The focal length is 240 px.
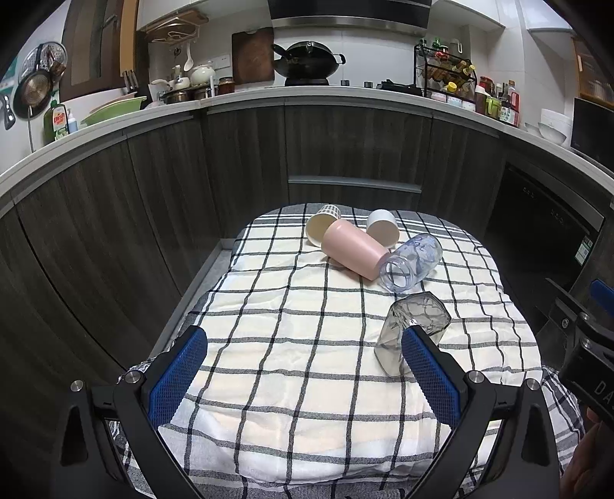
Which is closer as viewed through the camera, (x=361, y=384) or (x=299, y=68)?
(x=361, y=384)

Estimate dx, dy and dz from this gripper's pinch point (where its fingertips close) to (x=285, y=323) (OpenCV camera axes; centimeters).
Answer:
(-2.6, 5.4, 19.5)

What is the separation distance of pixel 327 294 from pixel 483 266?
364mm

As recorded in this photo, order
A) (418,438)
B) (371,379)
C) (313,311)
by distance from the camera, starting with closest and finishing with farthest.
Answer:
1. (418,438)
2. (371,379)
3. (313,311)

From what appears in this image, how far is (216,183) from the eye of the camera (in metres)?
1.03

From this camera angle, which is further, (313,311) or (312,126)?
(312,126)

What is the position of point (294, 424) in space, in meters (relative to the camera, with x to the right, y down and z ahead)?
(-0.011, 0.178, 0.211)

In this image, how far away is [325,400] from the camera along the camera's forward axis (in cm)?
23.5

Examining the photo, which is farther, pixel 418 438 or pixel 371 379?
pixel 371 379

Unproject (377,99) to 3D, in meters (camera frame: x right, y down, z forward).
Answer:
(0.278, -0.612, 0.715)

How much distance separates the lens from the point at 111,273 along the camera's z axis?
1.621 feet

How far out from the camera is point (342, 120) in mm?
793

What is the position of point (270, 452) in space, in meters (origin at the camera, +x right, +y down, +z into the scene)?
(-0.035, 0.200, 0.184)

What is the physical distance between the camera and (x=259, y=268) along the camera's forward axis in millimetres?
425

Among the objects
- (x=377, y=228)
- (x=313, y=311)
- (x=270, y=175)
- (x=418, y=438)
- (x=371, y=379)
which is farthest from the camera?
(x=270, y=175)

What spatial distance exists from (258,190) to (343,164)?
39.7cm

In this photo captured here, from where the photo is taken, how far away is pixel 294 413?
221 mm

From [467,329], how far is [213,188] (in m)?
1.12

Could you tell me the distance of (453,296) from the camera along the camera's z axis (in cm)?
35.4

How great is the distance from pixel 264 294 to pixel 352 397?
0.21 m

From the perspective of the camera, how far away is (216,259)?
3.934 feet

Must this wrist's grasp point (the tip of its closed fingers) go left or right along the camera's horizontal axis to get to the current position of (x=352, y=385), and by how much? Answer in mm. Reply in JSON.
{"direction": "right", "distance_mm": 58}

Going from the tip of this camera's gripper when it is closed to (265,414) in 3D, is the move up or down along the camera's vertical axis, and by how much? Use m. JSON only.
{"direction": "down", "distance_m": 0.136}

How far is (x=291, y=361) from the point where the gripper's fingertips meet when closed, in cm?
17.5

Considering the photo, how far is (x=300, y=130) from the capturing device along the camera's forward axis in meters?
0.84

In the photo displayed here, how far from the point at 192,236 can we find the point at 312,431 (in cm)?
93.3

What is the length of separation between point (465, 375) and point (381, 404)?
206 millimetres
